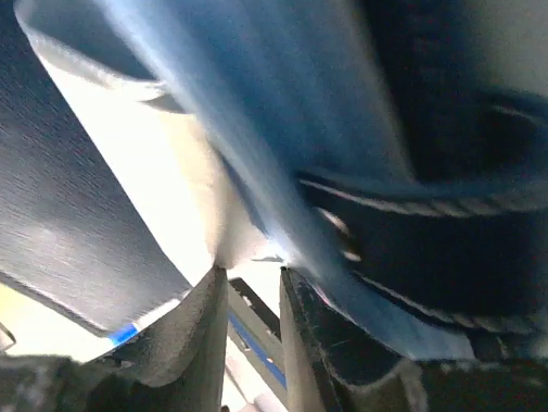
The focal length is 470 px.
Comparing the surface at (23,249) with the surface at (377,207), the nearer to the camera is the surface at (377,207).
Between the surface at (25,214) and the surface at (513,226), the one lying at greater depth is the surface at (25,214).
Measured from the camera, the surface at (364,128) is eight centimetres away.
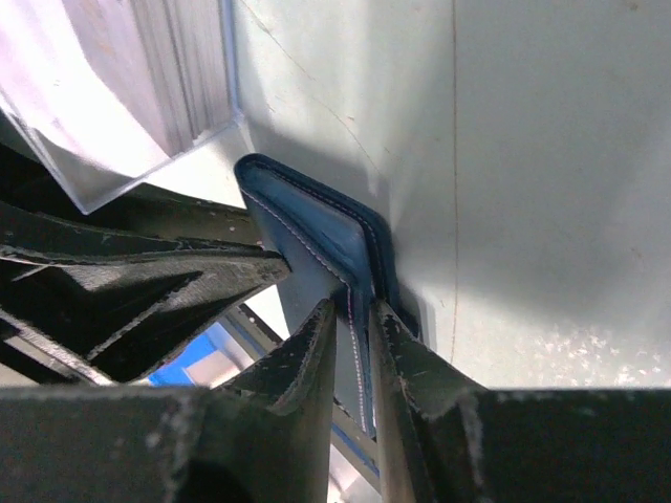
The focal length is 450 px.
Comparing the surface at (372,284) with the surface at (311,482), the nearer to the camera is the surface at (311,482).
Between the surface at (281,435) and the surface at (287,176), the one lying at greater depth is the surface at (287,176).
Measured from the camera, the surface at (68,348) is sixteen centimetres away.
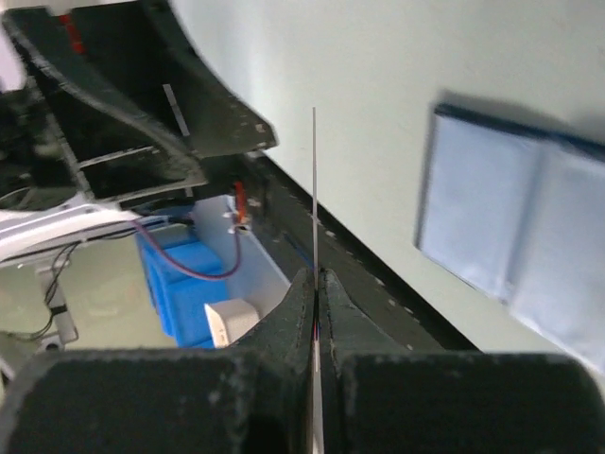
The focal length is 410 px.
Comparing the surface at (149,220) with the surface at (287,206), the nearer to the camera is the surface at (287,206).
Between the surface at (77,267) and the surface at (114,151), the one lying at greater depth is the surface at (77,267).
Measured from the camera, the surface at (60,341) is eighty-nine centimetres away.
